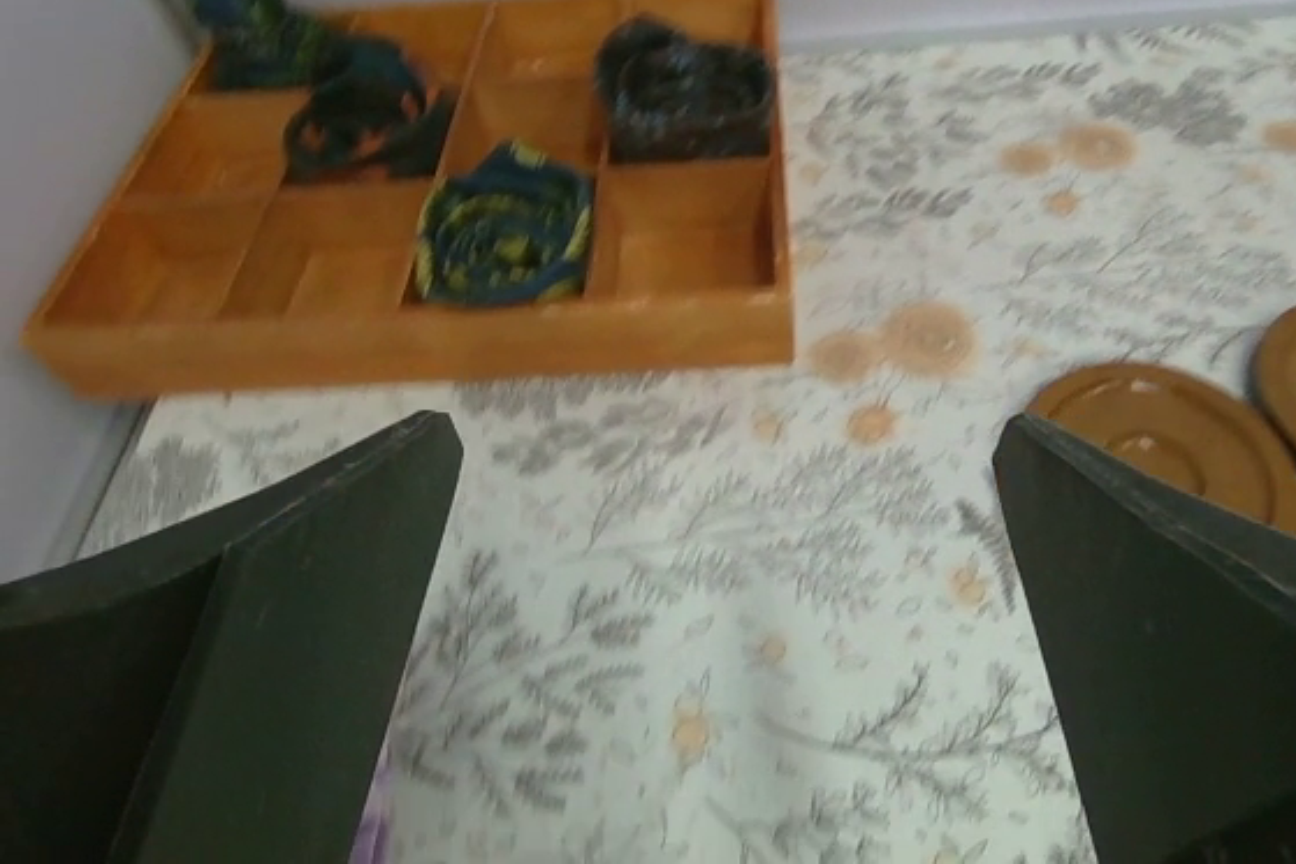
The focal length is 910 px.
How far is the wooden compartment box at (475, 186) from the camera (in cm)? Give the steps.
Actual span: about 34.2 cm
Endpoints: (103, 207), (781, 170)
Span in pixels = sqrt((781 - 103)^2 + (207 - 170)^2) = 679 px
Depth = focal length * actual span / span in pixels = 910 * 34.2 / 679 = 45.8 cm
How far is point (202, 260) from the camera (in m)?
0.47
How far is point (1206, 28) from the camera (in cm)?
56.3
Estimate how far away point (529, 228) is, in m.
0.43
